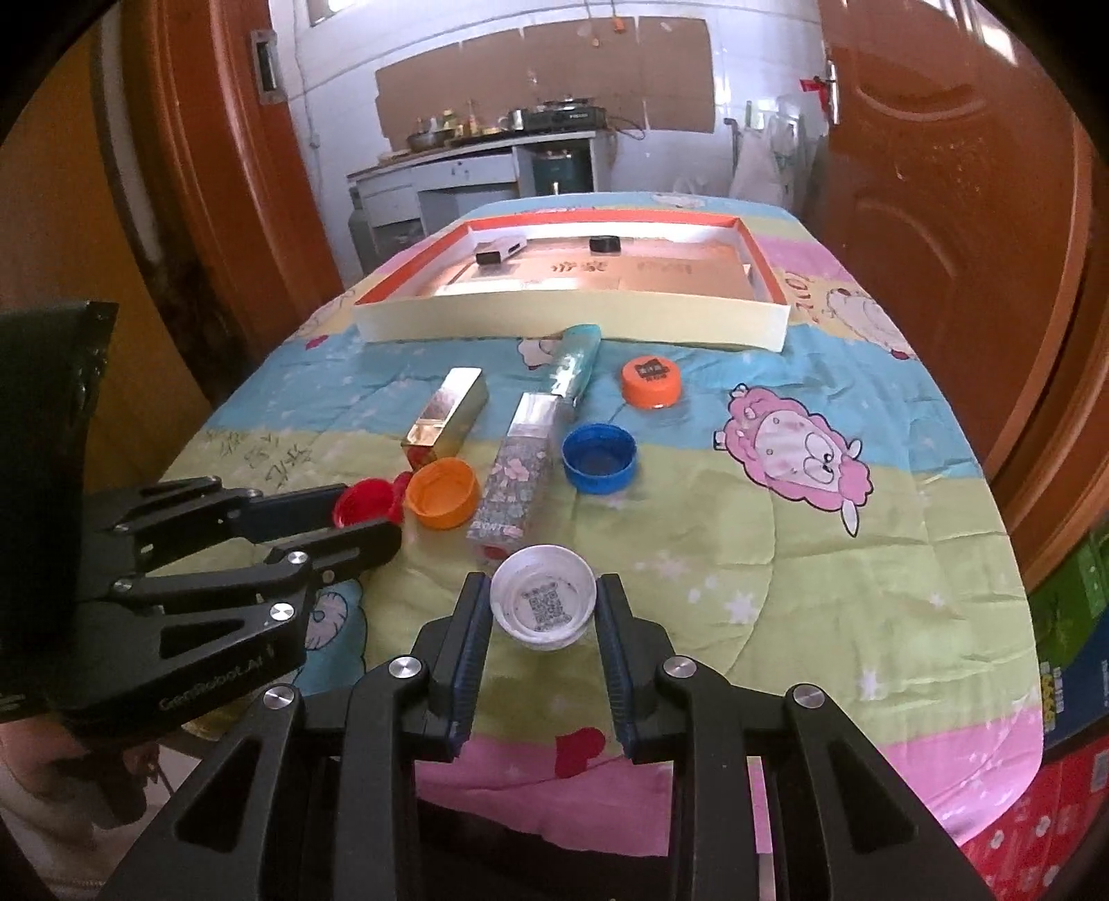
Let me know whether the gold box exceeds 5 cm in width.
(A) No
(B) Yes
A
Say how far the gold box at (437, 436) is from the pastel cartoon cloth at (806, 524).
(A) 29.7 cm
(B) 16.1 cm
(C) 54.9 cm
(D) 8.7 cm
B
